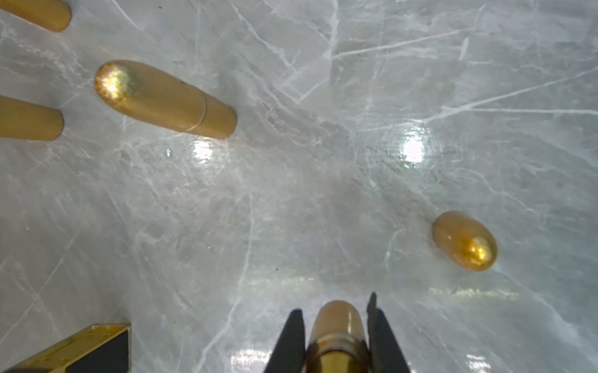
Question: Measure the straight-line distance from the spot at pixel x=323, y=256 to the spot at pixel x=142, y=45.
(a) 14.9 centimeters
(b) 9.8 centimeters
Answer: a

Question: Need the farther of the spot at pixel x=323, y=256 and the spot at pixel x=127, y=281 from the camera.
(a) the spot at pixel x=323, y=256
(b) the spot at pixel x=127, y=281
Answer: b

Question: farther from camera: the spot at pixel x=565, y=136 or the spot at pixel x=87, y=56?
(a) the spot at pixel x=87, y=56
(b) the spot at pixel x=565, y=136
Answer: a

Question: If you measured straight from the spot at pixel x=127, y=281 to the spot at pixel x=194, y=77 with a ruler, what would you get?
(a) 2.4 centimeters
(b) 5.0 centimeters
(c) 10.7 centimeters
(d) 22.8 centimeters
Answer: c

